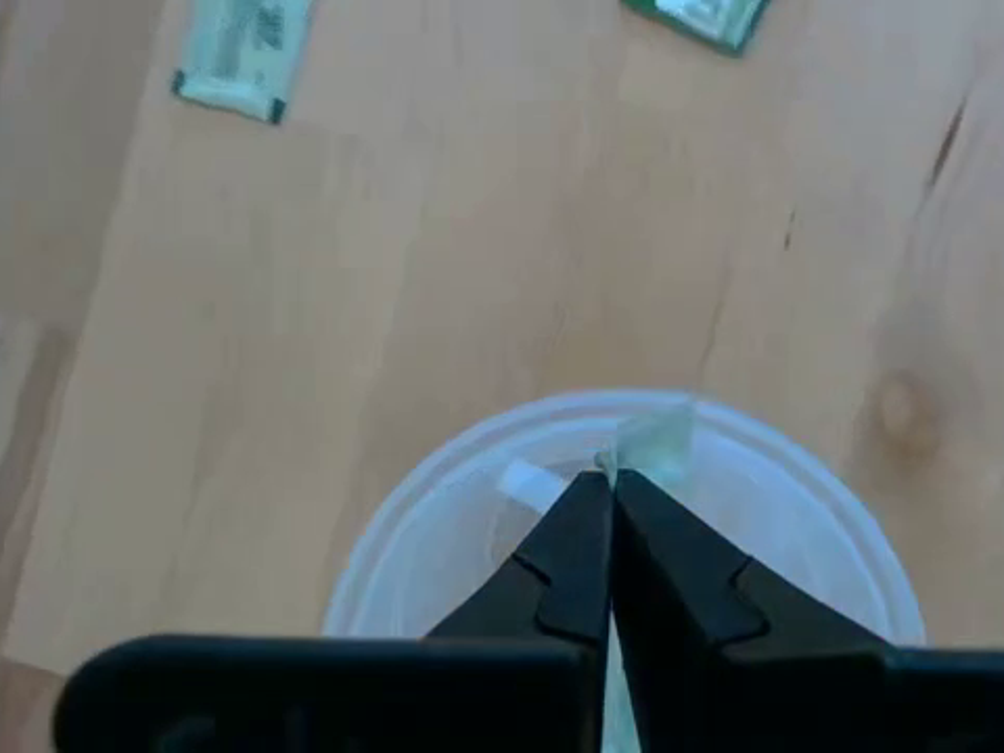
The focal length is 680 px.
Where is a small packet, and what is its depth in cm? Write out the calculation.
Position in the image: (245, 44)
Endpoints: (190, 34), (297, 63)
Apparent size = √((297 − 190)² + (63 − 34)²) = 111 px
Physical size ≈ 3.3 cm
Distance from the camera = focal length × physical size ÷ apparent size = 680 × 3.3 ÷ 111 = 20.2 cm
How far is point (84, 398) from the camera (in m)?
0.199
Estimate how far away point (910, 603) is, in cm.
19.4
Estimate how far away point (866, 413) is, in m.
0.197
